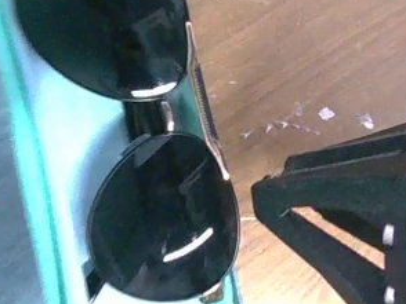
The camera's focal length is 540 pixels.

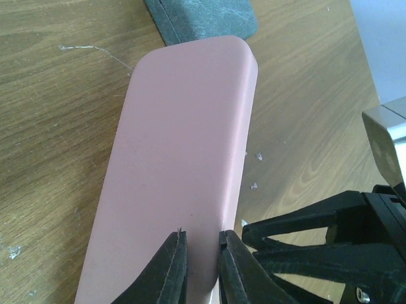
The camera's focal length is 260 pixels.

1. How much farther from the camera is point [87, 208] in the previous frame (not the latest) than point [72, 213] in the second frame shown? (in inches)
2.8 in
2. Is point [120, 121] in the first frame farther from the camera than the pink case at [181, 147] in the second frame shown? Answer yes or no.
Yes
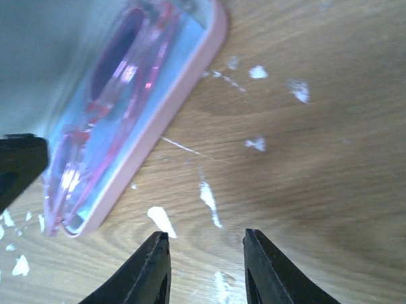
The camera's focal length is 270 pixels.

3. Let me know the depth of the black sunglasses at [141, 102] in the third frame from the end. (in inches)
7.9 in
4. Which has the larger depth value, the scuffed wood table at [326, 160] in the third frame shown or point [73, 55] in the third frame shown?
Point [73, 55] in the third frame shown
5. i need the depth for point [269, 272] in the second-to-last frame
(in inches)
5.7 in
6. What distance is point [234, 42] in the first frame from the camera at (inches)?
9.0 in
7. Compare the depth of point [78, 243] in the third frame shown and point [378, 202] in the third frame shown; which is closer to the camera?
Point [378, 202] in the third frame shown
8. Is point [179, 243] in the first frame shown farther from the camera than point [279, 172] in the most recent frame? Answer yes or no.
Yes
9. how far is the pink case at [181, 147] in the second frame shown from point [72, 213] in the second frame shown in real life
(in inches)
3.0 in
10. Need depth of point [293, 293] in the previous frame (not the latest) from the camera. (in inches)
5.8 in
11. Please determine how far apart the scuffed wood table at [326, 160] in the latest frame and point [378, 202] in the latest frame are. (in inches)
0.9 in
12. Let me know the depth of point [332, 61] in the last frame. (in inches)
3.9 in
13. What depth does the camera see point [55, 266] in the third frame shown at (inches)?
8.2 in
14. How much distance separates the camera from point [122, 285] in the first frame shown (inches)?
7.8 in
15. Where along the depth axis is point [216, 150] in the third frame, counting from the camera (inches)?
5.0 in
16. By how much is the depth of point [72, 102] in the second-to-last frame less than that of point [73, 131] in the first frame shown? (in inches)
2.6 in
